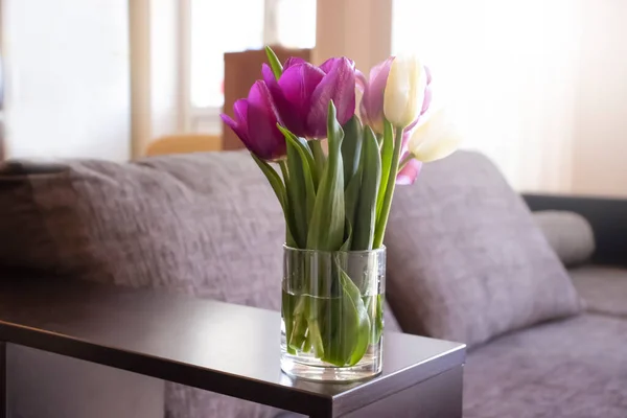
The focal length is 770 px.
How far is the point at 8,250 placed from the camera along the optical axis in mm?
1114

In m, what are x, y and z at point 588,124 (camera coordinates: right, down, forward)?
(1.00, -0.31, 2.81)

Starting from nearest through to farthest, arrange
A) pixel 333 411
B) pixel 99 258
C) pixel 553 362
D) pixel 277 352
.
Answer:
pixel 333 411 < pixel 277 352 < pixel 99 258 < pixel 553 362

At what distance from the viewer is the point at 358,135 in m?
0.68

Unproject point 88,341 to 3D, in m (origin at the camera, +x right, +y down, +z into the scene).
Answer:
(-0.22, 0.13, 0.76)

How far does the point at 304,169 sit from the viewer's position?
68 centimetres

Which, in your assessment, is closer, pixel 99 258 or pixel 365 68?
pixel 99 258

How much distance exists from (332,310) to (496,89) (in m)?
2.35

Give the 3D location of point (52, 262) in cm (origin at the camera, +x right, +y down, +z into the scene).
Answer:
(-37, 8, 108)

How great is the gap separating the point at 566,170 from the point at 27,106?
285cm

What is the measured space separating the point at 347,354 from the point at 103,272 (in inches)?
19.8

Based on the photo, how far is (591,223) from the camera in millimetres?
2533

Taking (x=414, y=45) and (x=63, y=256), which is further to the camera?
(x=414, y=45)

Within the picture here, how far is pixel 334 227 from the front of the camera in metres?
0.65

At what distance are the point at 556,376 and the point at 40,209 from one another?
0.85 m

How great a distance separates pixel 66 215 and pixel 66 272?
0.08 m

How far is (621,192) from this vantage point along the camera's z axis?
2766 mm

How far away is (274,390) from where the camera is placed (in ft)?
2.13

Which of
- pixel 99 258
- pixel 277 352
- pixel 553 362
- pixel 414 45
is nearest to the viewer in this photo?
pixel 277 352

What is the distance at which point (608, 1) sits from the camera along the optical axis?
2744mm

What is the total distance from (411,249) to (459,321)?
0.53ft

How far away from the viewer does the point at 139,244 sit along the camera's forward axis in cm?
105

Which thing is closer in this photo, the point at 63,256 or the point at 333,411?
the point at 333,411
